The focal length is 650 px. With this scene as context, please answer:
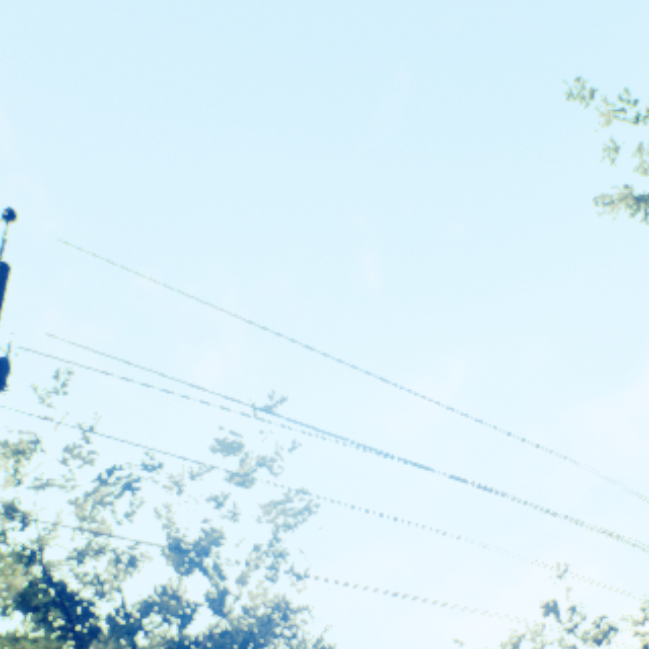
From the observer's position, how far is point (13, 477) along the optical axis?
66.7ft

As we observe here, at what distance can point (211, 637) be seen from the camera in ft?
66.6

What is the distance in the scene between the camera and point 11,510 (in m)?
20.4

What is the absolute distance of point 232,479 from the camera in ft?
71.8

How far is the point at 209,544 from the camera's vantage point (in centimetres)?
2076

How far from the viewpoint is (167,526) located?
23.1 metres

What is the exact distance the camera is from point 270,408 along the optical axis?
897 inches

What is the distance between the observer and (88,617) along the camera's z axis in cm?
2081
